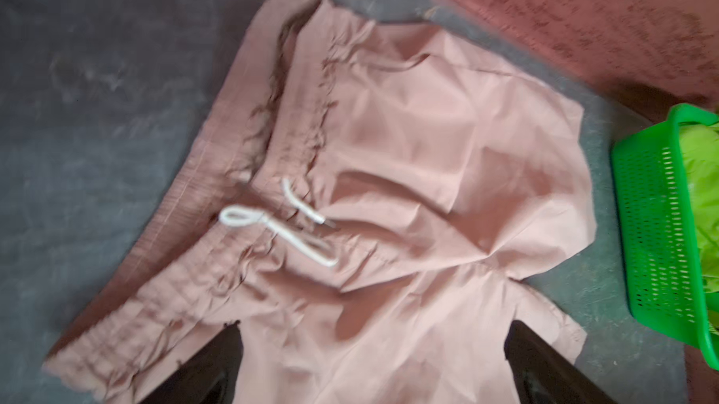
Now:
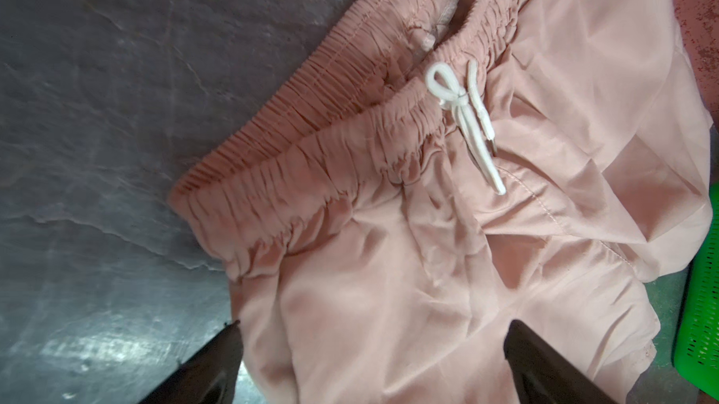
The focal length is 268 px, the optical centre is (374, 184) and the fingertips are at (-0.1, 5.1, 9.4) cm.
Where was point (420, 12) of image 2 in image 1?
[234, 157]
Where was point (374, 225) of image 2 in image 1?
[225, 322]
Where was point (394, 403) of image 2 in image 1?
out of view
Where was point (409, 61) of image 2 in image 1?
[233, 194]
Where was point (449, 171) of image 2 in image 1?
[271, 267]
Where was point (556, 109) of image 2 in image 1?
[380, 177]
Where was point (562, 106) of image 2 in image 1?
[384, 174]
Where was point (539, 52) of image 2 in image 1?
[347, 146]
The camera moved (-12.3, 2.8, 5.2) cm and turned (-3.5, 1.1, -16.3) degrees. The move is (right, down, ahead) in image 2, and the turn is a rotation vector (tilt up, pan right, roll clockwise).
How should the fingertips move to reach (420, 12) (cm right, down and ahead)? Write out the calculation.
Match in image 1: (234, 157)
Lens distortion: small
Without the rotation = (234, 157) rotated by (3.5, -1.1, 16.3) degrees = (242, 100)
Shift in x = 242 - 420 = -178 px
Pixels from centre = 242 - 374 = -132 px
Depth = (focal length * move right - pixels from centre * move ahead) / shift = (268 * (-12.3) - (-132) * 5.2) / (-178) = (-3296.4 - (-686.4)) / (-178) = -2610 / (-178) = 14.7 cm
Right of the camera ≈ 2.5 cm
Down from the camera ≈ -8.9 cm
From the fingertips = (right, down, depth) - fingertips = (2.5, -8.9, 14.7) - (-0.1, 5.1, 9.4) = (2.6, -14.0, 5.3) cm
Between the fingers? no
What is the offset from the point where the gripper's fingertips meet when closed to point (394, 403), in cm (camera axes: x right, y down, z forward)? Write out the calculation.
Match in image 1: out of view, so can't triangulate
Depth ≈ 15.5 cm
Right of the camera ≈ 1.2 cm
Down from the camera ≈ 11.9 cm
From the fingertips = (right, down, depth) - fingertips = (1.2, 11.9, 15.5) - (-0.1, 5.1, 9.4) = (1.3, 6.8, 6.1) cm
Between the fingers? no
